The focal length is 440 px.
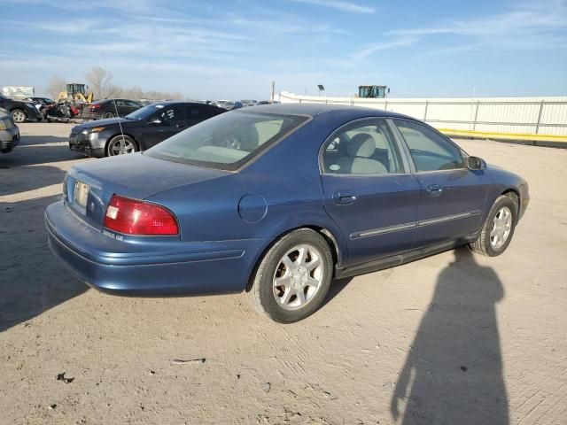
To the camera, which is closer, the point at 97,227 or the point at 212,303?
the point at 97,227

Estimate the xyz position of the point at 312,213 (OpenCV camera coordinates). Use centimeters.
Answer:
(20, 1, 303)

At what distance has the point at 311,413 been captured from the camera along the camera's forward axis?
229 cm

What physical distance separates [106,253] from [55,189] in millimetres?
5004

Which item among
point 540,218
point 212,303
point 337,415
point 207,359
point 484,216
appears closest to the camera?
point 337,415

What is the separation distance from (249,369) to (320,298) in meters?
0.86

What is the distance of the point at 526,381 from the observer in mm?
2643

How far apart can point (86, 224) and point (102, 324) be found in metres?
0.72

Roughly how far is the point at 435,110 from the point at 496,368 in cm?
2716

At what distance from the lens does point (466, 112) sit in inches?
1025

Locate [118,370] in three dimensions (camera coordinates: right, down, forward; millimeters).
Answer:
(-957, 916, 2561)

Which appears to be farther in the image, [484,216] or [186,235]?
[484,216]

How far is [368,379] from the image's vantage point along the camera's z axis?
8.52 ft

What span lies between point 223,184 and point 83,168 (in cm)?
117

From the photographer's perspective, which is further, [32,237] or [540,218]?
[540,218]

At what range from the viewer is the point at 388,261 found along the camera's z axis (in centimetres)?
366

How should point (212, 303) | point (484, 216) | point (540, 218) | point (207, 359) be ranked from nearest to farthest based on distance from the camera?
point (207, 359) → point (212, 303) → point (484, 216) → point (540, 218)

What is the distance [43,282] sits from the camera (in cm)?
356

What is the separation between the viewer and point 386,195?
346 centimetres

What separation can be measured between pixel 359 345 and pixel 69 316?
6.64ft

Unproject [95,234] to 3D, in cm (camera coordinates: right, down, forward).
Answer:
(-117, 13, 274)

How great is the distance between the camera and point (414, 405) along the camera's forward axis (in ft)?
7.86

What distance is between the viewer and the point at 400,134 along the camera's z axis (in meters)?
3.79
